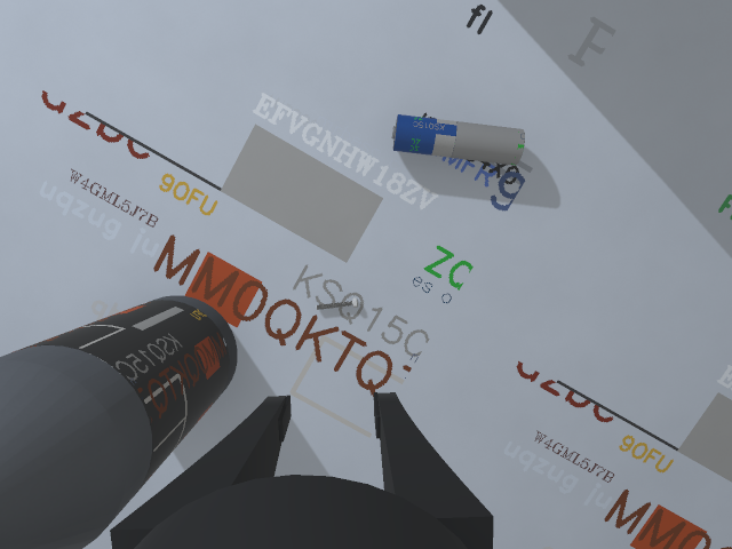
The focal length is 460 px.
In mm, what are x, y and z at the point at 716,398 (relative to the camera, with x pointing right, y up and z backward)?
(201, -71, -263)

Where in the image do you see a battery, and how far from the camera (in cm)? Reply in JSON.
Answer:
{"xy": [458, 140], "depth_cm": 23.0}

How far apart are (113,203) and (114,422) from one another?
0.503 feet

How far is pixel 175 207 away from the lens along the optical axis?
254 millimetres

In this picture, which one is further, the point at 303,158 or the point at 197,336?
the point at 303,158

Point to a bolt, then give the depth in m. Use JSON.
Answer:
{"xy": [339, 304], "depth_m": 0.256}

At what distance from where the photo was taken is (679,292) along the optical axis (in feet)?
0.840

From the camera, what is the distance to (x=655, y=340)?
0.259 metres

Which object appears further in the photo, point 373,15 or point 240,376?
point 240,376

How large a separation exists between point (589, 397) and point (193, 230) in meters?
0.244

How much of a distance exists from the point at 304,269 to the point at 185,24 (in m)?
0.143

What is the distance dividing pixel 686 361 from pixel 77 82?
37.1 cm

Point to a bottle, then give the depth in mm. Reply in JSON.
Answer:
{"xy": [102, 415], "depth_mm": 141}

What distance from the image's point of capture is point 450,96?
9.65 inches

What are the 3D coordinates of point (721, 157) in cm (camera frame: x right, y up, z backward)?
(19.1, 6.3, -24.7)

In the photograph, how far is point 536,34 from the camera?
0.790 ft

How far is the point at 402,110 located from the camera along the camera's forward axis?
0.246m

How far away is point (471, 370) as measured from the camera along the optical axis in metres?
0.263

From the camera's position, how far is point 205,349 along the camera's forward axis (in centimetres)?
22.1
